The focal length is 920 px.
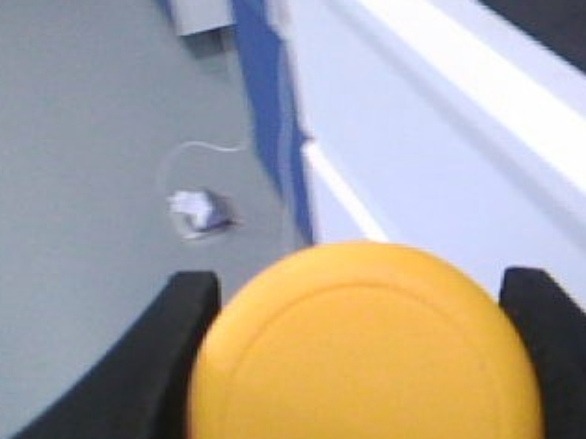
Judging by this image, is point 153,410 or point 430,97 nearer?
point 153,410

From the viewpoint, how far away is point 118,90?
96.41 inches

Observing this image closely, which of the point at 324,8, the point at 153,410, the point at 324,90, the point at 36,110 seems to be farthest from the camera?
the point at 36,110

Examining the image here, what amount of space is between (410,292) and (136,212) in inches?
75.51

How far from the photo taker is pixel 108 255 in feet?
6.227

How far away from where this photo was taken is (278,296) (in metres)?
0.106

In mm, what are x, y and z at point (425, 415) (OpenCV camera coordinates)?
(14, 21, 100)

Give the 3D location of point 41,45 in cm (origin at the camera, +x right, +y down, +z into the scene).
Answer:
(-73.8, -51.4, 272.8)

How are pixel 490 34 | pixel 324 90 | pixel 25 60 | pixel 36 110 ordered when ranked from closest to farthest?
pixel 490 34 < pixel 324 90 < pixel 36 110 < pixel 25 60

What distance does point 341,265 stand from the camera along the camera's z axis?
10.6 cm

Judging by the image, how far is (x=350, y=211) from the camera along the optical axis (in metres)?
0.867

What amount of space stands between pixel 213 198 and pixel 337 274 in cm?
179.7

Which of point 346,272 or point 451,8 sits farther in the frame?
point 451,8

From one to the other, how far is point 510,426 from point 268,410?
0.026m

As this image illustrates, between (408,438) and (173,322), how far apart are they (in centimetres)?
2.9

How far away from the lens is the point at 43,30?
281.4cm

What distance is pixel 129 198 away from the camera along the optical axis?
204.1 cm

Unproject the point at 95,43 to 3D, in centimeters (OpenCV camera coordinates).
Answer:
(-57.4, -51.4, 268.5)

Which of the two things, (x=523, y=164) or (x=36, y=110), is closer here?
(x=523, y=164)

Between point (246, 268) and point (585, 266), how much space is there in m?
1.343

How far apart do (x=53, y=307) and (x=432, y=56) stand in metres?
1.393

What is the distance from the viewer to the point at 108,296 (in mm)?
1812

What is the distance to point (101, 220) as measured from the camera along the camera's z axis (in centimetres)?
198.6
